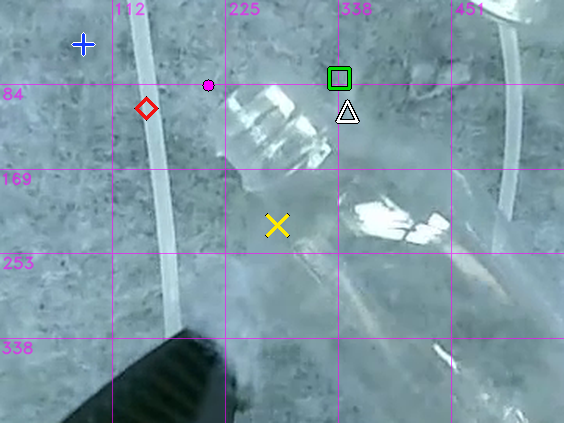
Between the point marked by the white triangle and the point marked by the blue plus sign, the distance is 5 centimeters.
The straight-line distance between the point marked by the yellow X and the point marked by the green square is 3 centimeters.
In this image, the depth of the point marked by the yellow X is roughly 14 centimeters.
